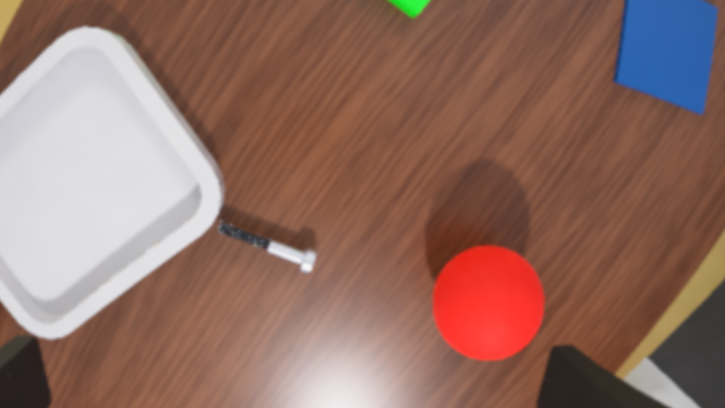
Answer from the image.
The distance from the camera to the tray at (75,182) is 8.3 inches.
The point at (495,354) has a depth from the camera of 7.7 inches.
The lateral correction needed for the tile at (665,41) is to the right.
